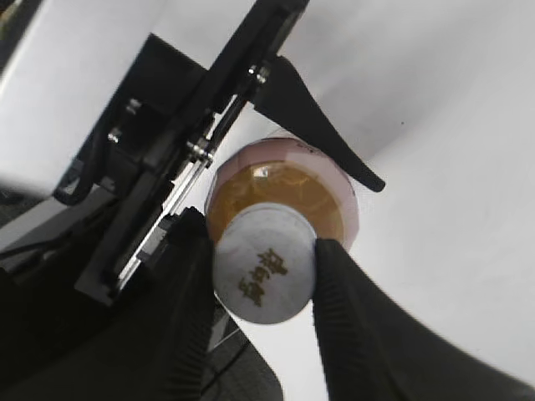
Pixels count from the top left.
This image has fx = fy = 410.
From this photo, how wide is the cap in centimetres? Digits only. 2.7
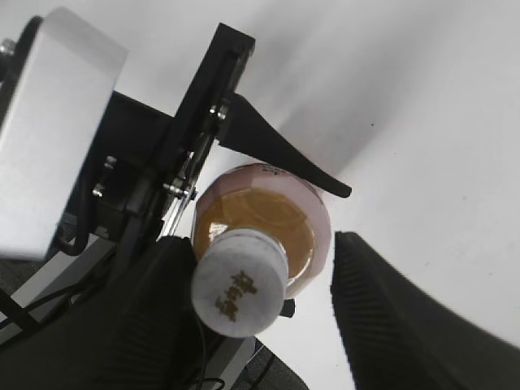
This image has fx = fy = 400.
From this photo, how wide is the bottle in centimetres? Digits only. 5.8
